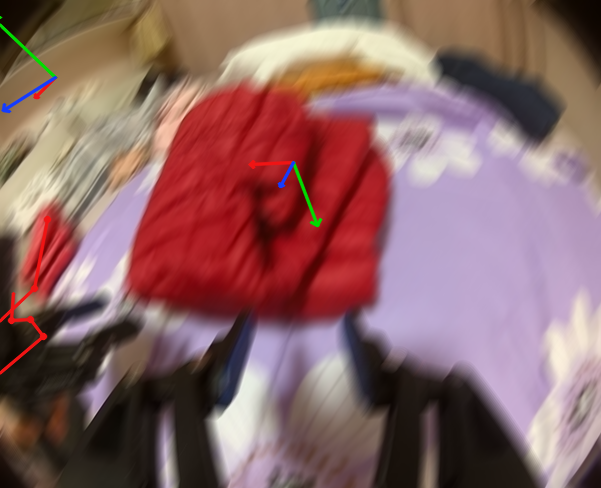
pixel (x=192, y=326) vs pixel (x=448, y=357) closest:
pixel (x=448, y=357)
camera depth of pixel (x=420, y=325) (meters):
0.163
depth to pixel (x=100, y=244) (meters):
0.389
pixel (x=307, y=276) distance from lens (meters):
0.162
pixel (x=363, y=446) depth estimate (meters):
0.118
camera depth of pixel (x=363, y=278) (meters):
0.162
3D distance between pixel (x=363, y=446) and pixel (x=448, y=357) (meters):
0.090
